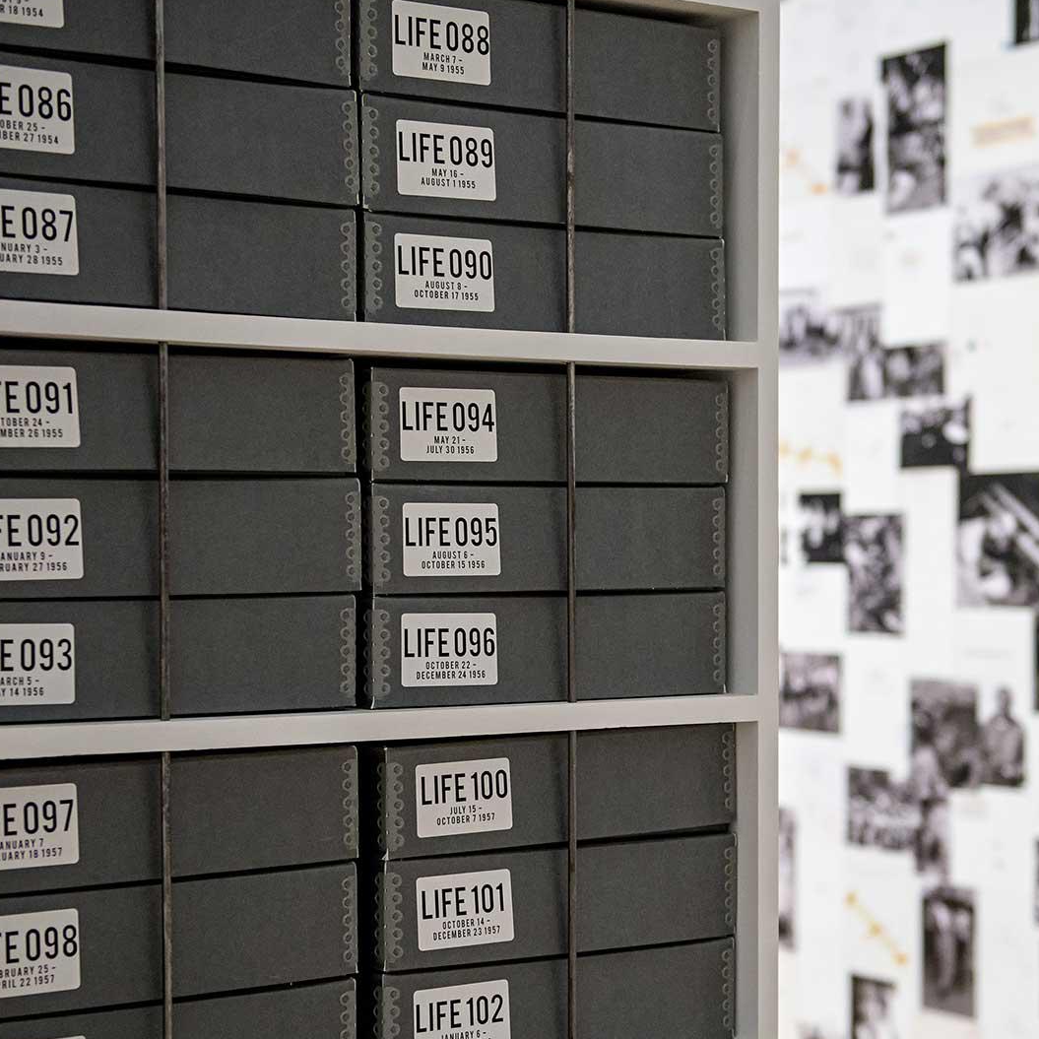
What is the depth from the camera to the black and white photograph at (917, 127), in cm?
303.5
